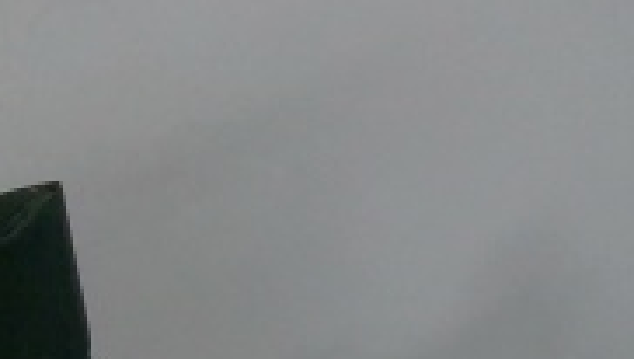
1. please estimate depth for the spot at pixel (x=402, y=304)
Maybe 146 millimetres.
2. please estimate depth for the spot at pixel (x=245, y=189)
Maybe 160 millimetres.
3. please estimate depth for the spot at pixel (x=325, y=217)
Maybe 157 millimetres.
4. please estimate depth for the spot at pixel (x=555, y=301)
Maybe 149 millimetres.
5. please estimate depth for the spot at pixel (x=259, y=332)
Maybe 141 millimetres.
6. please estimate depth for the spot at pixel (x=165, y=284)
Maybe 145 millimetres.
